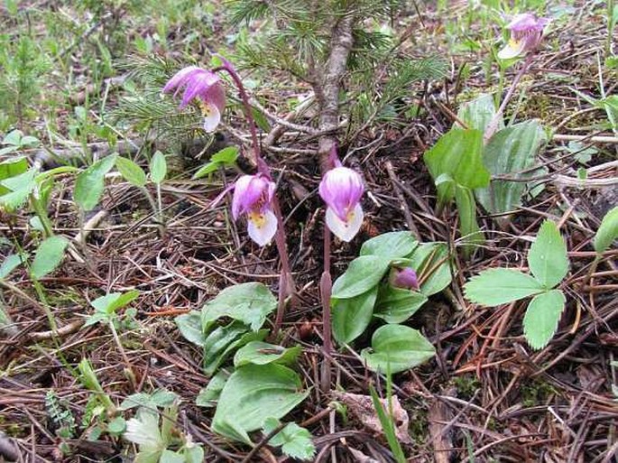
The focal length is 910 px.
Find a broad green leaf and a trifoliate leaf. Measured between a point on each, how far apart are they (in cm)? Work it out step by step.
Broad green leaf: at (255, 399), depth ≈ 29.0 cm
Trifoliate leaf: at (501, 287), depth ≈ 28.4 cm
Gap across the image ≈ 8.5 cm
Depth gap = 29.0 − 28.4 = 0.6 cm
Straight-line distance = √(gap across the image² + depth gap²) = √(8.5² + 0.6²) = 8.5 cm
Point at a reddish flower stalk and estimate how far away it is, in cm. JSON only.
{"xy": [274, 200], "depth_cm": 29.1}
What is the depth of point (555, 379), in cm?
28.7
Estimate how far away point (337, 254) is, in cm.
33.9
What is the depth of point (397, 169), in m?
0.361
